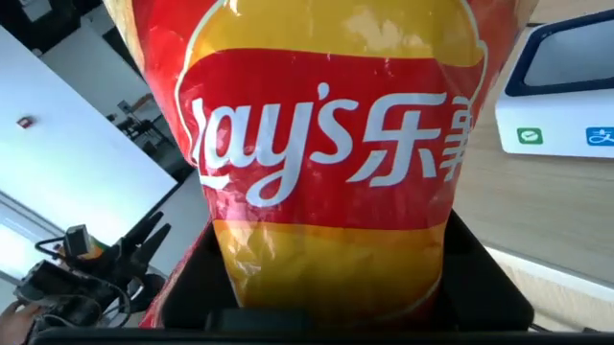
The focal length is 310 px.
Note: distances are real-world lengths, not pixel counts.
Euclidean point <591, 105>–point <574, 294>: 5.2 inches
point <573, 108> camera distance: 9.0 inches
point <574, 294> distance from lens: 7.2 inches
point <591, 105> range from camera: 8.7 inches
